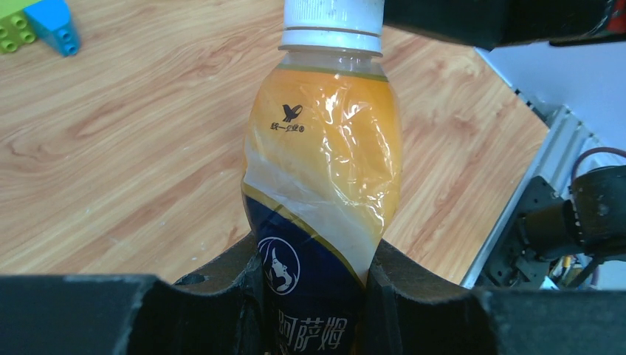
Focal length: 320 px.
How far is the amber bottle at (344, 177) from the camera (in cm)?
8.6
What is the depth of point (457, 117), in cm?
45.8
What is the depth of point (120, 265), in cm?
24.9
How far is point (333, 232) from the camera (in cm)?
8.0
